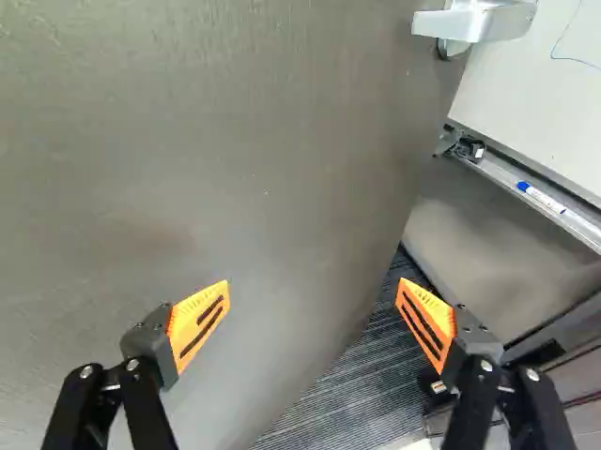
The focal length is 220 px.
How far is the surface at column 563, row 187 from the surface at column 399, row 343? Roughly is fine.
=> approximately 74 centimeters
How far is the surface at column 336, row 55 from the surface at column 380, row 97? Roughly is fine.
=> approximately 8 centimeters
How far is the surface at column 423, row 25 from the surface at column 293, row 68? Roughly is fine.
=> approximately 13 centimeters
What distance separates the surface at column 293, row 68 from the camera? Roughly is fine.
=> approximately 16 centimeters
Can you tell how much farther the camera is from the surface at column 399, row 343 than from the surface at column 336, row 55? Roughly is fine.
=> approximately 76 centimeters
is the surface at column 380, row 97 behind the surface at column 197, row 338 depth-wise
=> yes
Compared with the surface at column 563, row 187, is the surface at column 423, row 25 closer to the camera?
=> yes
